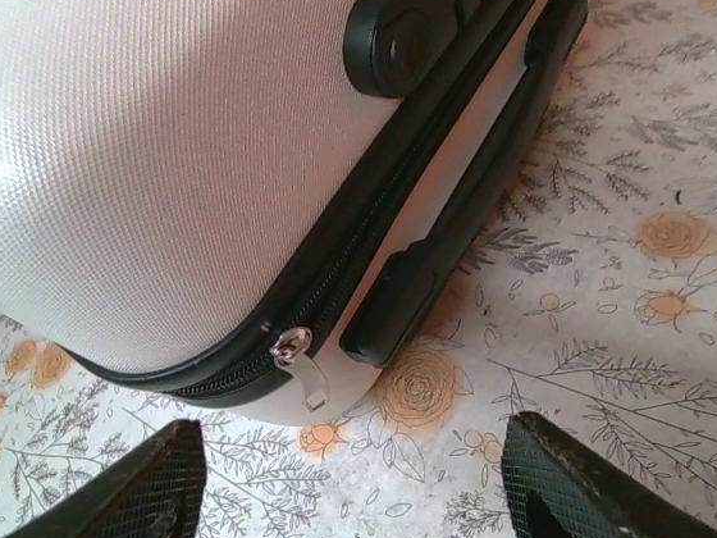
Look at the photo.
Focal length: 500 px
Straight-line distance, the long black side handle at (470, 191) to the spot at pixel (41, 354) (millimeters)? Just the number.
342
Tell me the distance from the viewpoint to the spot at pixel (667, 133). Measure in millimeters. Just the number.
270
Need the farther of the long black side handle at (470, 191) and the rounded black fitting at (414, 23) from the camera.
long black side handle
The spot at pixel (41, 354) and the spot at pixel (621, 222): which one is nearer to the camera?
spot at pixel (621, 222)
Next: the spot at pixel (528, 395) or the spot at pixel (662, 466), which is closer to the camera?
spot at pixel (662, 466)
